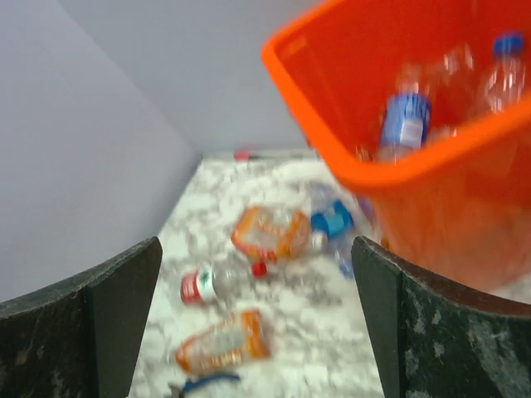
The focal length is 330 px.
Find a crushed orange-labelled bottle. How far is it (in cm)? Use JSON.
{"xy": [233, 342], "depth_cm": 57.0}
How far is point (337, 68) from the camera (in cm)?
44.0
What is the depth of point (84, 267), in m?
0.78
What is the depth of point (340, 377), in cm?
49.5
